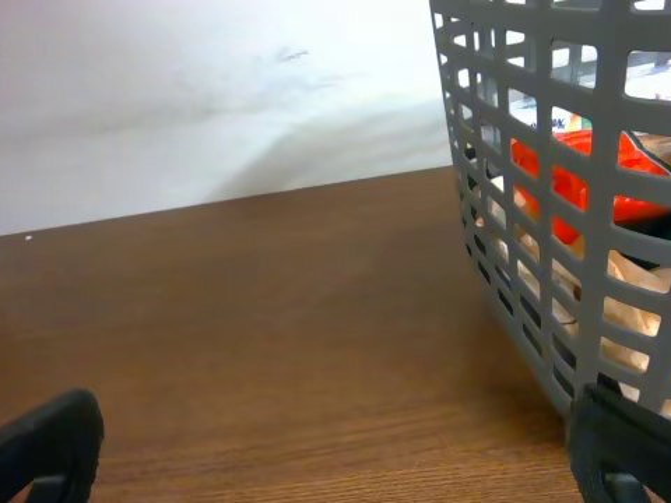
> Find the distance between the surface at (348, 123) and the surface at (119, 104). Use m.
Looks like 0.292 m.
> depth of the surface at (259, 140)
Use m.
Around 0.604 m.
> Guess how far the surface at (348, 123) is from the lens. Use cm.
Looks like 59.2 cm.
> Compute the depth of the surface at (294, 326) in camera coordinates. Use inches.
Somewhere near 15.2 in.
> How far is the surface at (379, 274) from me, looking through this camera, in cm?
I'd say 42.9 cm.
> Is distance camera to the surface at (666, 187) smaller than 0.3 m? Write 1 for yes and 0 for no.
1
